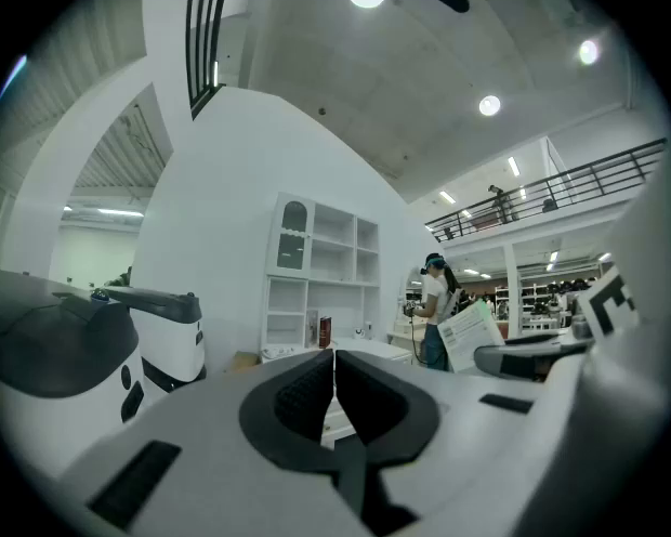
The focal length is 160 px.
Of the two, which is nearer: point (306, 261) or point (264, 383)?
point (264, 383)

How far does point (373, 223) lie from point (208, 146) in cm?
189.2

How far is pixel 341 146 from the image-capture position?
195.2 centimetres

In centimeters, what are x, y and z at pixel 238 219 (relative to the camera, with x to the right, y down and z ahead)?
(-83.3, -42.7, 125.8)

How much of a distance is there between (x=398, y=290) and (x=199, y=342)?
204.6 cm

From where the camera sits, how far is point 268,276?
1.07 metres

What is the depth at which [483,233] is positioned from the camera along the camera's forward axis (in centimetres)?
375.9

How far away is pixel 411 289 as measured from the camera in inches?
84.07

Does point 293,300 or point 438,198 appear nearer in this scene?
point 293,300

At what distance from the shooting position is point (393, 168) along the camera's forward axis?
495.6cm

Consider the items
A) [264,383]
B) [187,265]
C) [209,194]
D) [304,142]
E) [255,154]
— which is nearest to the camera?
[264,383]

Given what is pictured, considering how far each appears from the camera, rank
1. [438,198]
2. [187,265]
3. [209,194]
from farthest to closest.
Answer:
[438,198] → [209,194] → [187,265]

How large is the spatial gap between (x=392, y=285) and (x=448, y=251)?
411.8cm

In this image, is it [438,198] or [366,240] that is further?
[438,198]

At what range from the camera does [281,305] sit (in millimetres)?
1310

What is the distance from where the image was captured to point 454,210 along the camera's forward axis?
4.91 m

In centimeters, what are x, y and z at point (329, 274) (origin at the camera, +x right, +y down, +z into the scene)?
(-5.7, 5.7, 155.9)

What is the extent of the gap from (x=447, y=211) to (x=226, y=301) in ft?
21.86

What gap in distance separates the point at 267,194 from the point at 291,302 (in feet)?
3.38

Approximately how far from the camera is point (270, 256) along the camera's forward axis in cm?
108.3

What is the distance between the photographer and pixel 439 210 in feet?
17.09

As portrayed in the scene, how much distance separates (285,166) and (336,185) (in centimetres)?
60.8

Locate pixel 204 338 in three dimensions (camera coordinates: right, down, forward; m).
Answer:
(-1.017, 0.541, 1.005)
